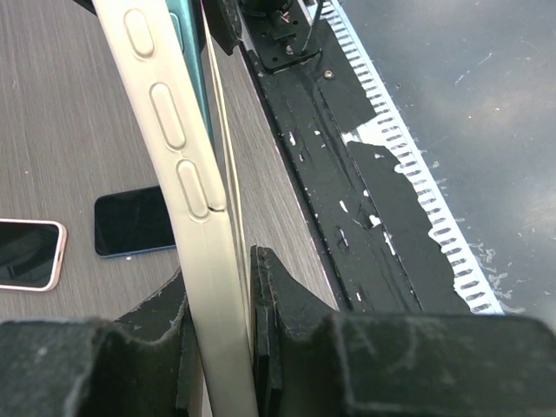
Q: Which one is closer up, the case at <179, 174> or the spot at <472, 235>? Return JSON.
A: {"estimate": "case at <179, 174>"}
Q: i need the depth for the spot at <336, 192>
I need it in mm. Return JSON.
A: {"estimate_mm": 404}
Q: depth from camera for the spot at <442, 84>
I need it in mm. Return JSON.
A: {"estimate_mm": 433}
Q: Which of these two is further from the camera: the spot at <351, 277>, the spot at <29, 106>? Return JSON.
A: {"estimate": "spot at <29, 106>"}
Q: How far away does the spot at <334, 236> sit from the point where this was shot, in mm? Return JSON.
A: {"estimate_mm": 392}
